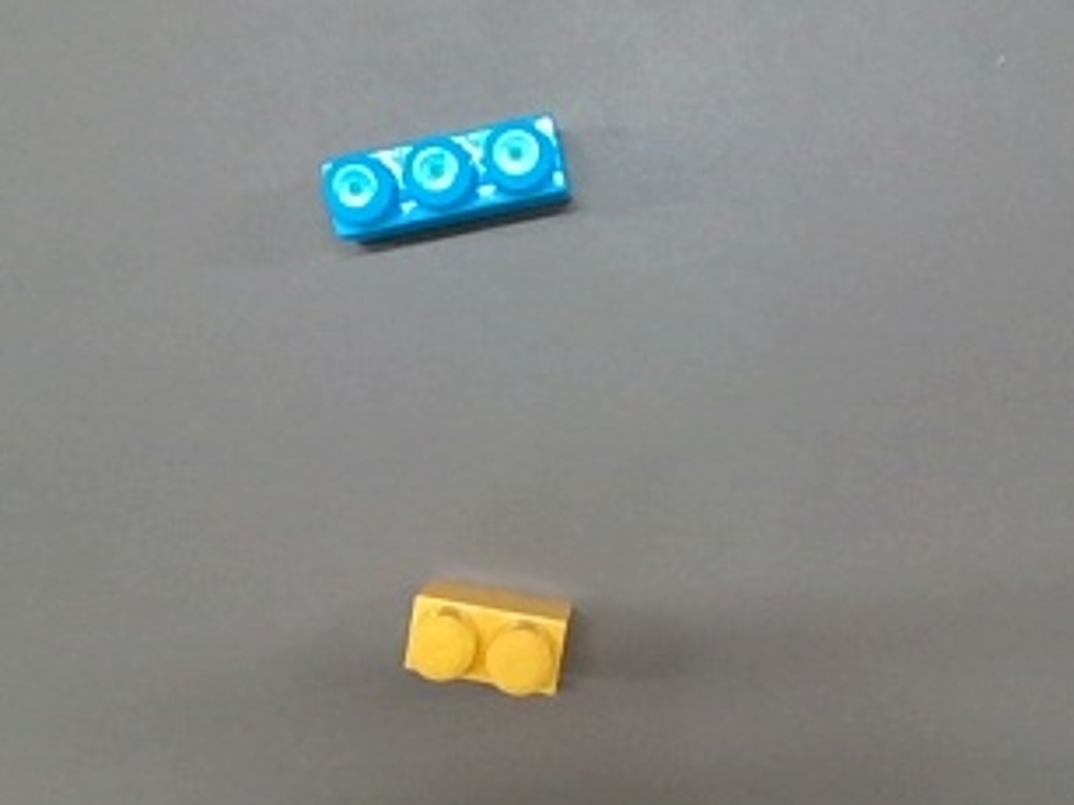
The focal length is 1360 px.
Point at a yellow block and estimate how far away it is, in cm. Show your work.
Position in the image: (477, 635)
Opposite edges: (410, 625), (562, 651)
Size in pixels = √((562 − 410)² + (651 − 625)²) = 154 px
True size ≈ 6.1 cm
Depth = focal length × true size ÷ size in pixels = 1360 × 6.1 ÷ 154 = 53.9 cm
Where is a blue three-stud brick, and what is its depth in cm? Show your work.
Position in the image: (488, 173)
Opposite edges: (326, 204), (563, 156)
Size in pixels = √((563 − 326)² + (204 − 156)²) = 242 px
True size ≈ 9.5 cm
Depth = focal length × true size ÷ size in pixels = 1360 × 9.5 ÷ 242 = 53.4 cm
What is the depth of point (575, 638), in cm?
58.6
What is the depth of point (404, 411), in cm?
58.2
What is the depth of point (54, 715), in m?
0.59
